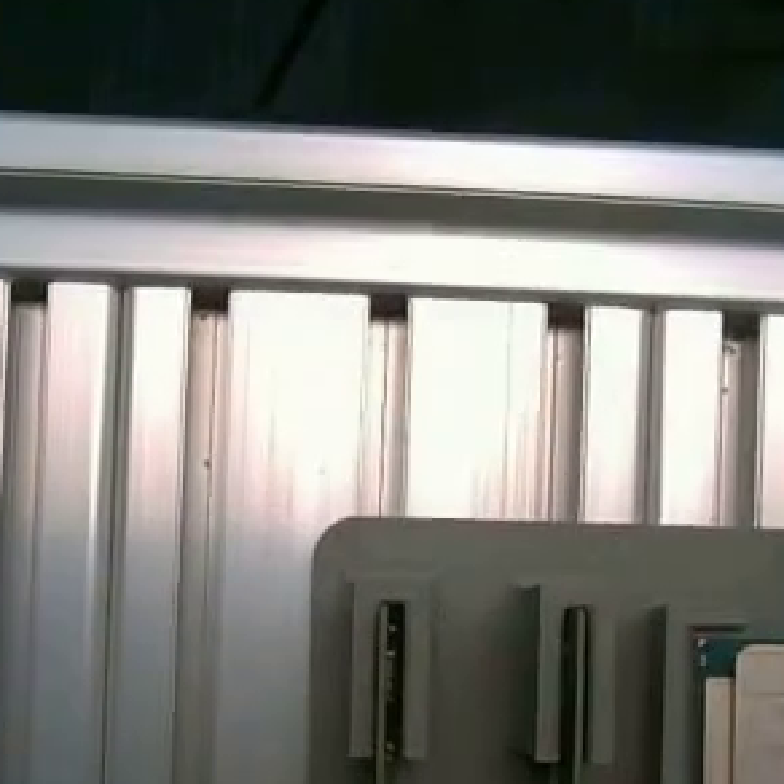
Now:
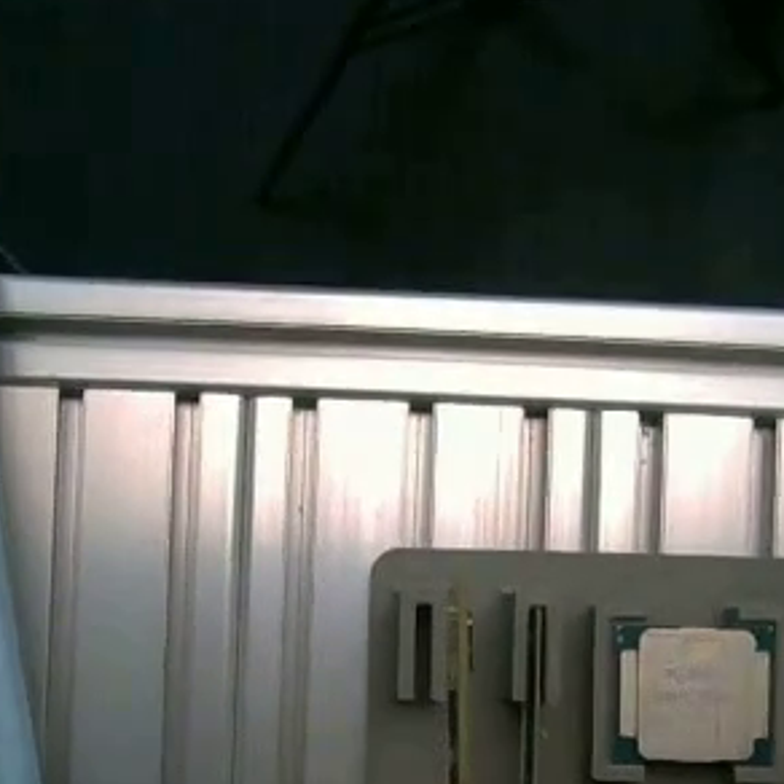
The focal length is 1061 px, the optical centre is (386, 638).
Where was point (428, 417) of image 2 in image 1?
[399, 321]
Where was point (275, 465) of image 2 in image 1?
[164, 393]
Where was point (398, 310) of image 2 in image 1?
[355, 154]
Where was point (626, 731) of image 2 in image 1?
out of view
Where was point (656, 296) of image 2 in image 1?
hidden
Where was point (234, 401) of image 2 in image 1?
[102, 294]
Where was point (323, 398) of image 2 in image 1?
[238, 291]
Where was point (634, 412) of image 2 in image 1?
[716, 313]
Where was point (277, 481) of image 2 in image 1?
[168, 417]
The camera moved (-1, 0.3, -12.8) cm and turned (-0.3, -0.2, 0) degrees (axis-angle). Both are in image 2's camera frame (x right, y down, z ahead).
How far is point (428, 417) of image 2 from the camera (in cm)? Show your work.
Match in image 1: (399, 321)
Lens distortion: small
Without the rotation = (399, 321) rotated by (0.3, 0.2, 0) degrees = (403, 315)
Shift in y = 315 - 417 = -102 px
Pixels from centre = 315 - 638 = -323 px
Depth = (focal length * move down - pixels from centre * move ahead) / shift = (1061 * 0.3 - (-323) * (-12.8)) / (-102) = (318.3 - 4134.4) / (-102) = -3816.1 / (-102) = 37.4 cm
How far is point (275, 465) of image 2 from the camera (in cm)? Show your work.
Match in image 1: (164, 393)
Lens distortion: small
Without the rotation = (164, 393) rotated by (0.3, 0.2, 0) degrees = (168, 387)
Shift in x = 168 - 275 = -107 px
Pixels from centre = 168 - 386 = -218 px
Depth = (focal length * move right - pixels from centre * move ahead) / shift = (1061 * (-1) - (-218) * (-12.8)) / (-107) = (-1061 - 2790.4) / (-107) = -3851.4 / (-107) = 36.0 cm
